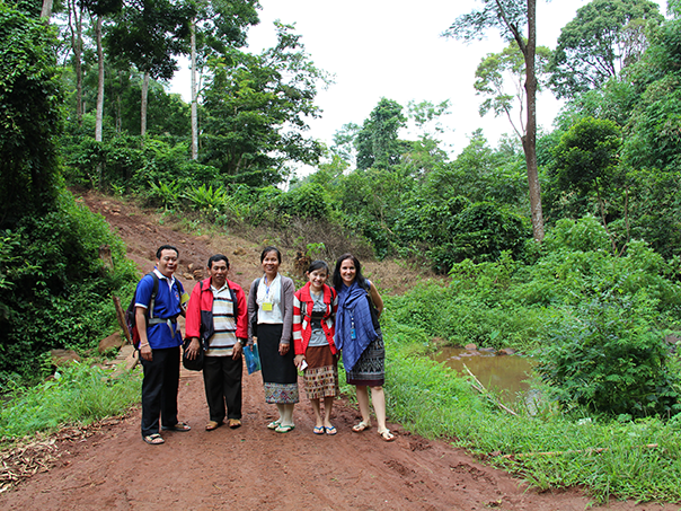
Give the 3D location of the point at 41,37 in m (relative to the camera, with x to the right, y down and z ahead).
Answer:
(-5.30, -3.86, 7.58)

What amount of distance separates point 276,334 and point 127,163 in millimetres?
14894

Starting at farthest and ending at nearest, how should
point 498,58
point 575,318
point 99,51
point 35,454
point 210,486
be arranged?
point 498,58 > point 99,51 > point 575,318 > point 35,454 > point 210,486

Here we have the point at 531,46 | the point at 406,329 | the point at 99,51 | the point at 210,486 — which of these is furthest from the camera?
the point at 99,51

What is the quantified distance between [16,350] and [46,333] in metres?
0.53

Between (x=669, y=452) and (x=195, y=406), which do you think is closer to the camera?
(x=669, y=452)

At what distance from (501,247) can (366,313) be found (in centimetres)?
1219

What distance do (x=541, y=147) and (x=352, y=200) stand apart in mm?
13554

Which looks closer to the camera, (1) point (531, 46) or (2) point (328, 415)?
(2) point (328, 415)

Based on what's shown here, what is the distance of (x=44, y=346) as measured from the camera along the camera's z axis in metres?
7.88

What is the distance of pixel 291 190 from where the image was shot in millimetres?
16276

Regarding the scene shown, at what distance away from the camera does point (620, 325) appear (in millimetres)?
4351

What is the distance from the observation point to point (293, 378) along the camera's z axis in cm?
387

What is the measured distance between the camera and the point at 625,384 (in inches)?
164

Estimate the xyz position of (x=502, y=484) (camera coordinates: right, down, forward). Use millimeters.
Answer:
(1194, 1687, 3134)

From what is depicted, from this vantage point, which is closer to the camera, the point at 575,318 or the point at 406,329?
the point at 575,318

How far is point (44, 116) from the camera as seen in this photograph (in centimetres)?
776

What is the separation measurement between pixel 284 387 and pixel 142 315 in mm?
1384

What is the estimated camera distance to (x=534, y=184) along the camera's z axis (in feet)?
45.5

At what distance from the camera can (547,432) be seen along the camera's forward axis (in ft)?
12.0

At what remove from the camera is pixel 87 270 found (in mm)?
9046

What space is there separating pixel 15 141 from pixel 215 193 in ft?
27.7

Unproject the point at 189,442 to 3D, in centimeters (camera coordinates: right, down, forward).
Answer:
(-131, 163, 371)
